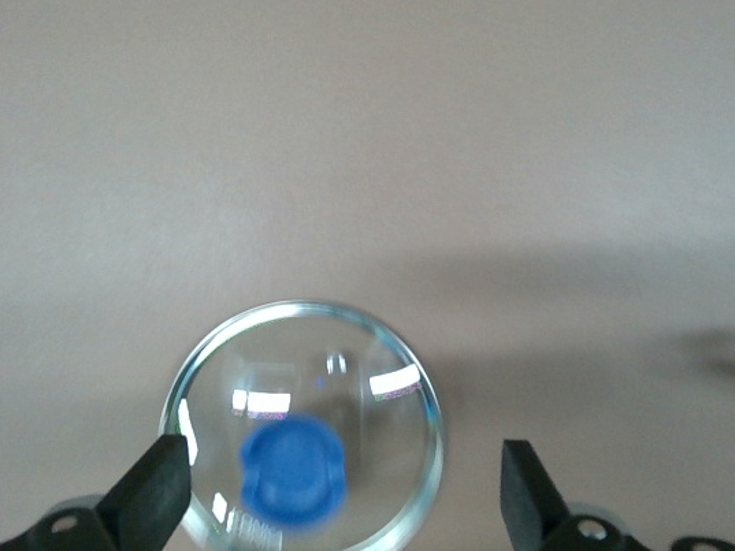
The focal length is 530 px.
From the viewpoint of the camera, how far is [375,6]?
32.6 centimetres

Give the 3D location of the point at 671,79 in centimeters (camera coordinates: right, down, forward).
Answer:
(19.4, -12.5, 32.9)

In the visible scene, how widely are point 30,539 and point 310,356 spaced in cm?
23.2

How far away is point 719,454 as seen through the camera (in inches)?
13.30

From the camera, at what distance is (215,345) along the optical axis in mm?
330

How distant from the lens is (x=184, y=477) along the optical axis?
0.150 m

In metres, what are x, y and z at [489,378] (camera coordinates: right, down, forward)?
(0.077, 0.065, 0.334)

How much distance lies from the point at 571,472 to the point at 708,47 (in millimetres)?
286

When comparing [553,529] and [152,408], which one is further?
[152,408]

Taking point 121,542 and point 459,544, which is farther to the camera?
point 459,544

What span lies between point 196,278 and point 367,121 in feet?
0.471

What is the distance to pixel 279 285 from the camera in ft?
1.082

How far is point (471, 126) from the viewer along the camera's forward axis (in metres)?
0.329

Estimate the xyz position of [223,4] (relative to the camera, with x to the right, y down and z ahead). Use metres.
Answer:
(-0.088, -0.167, 0.325)

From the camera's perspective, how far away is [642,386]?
1.101ft

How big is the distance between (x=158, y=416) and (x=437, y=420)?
174 mm

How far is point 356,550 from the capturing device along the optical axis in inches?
13.23

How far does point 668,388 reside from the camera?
33.6 centimetres

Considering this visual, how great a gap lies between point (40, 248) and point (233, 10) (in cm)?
18.8

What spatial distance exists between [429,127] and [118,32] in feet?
0.655

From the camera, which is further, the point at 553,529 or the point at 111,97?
the point at 111,97
